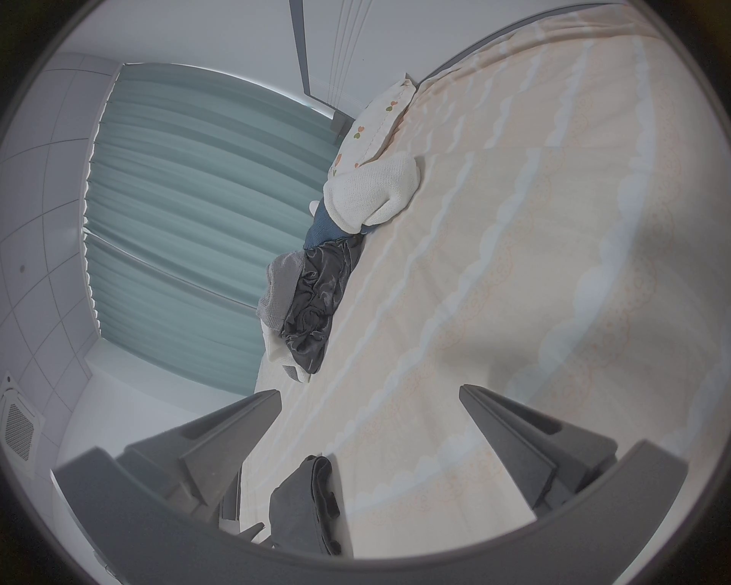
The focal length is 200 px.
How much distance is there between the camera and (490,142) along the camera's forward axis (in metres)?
0.148

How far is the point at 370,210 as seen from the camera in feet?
0.890

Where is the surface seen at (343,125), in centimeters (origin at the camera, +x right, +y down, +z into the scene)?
(-13.4, -102.7, 98.9)

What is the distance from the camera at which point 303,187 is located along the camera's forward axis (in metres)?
1.331

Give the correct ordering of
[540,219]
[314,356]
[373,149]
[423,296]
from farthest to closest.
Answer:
[373,149] > [314,356] > [423,296] > [540,219]

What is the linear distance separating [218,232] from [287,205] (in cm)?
61.2

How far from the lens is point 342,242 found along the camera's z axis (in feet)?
1.164

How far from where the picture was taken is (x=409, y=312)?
0.593 feet

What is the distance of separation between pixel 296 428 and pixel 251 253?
152.1cm

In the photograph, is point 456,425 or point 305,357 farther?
point 305,357

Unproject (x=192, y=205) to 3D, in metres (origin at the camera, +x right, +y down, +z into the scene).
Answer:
(-1.344, -0.678, 1.149)

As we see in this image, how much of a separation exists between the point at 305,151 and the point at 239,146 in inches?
19.10

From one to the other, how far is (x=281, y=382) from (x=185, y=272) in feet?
5.345

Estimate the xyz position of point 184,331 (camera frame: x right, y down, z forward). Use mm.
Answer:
(-1926, 408, 1632)

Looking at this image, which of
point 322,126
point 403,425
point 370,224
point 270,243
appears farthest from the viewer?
point 270,243

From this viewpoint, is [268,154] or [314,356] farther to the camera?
[268,154]

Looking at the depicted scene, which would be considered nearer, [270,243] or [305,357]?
[305,357]

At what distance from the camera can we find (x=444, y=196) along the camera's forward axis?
192 millimetres

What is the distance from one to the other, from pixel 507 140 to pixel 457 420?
0.758 ft

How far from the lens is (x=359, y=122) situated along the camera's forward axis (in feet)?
1.680

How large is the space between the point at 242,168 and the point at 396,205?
1495 mm

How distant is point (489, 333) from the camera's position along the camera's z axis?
0.106 m

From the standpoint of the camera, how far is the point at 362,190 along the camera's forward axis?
0.830 feet
